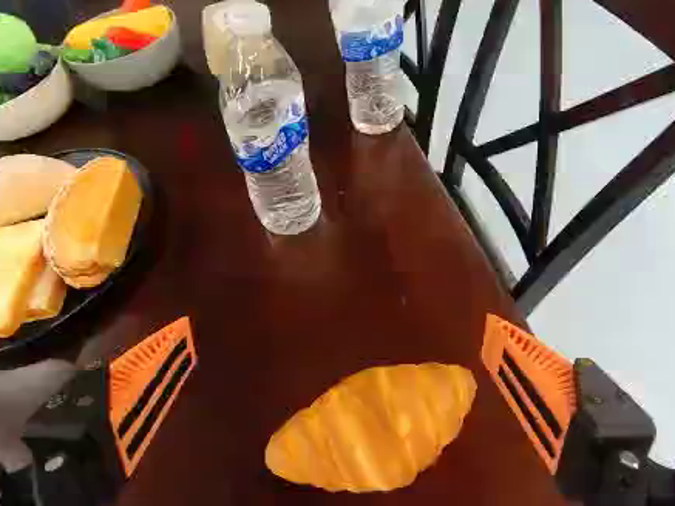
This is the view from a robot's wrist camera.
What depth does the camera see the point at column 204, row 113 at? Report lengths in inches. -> about 19.5 in
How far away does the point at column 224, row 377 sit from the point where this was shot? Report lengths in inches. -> about 11.8 in
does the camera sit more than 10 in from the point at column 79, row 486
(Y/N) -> N
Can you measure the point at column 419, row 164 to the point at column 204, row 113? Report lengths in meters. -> about 0.300 m
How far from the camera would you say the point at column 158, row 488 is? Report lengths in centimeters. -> about 26.2 cm
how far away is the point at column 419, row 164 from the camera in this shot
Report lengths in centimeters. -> about 39.9 cm
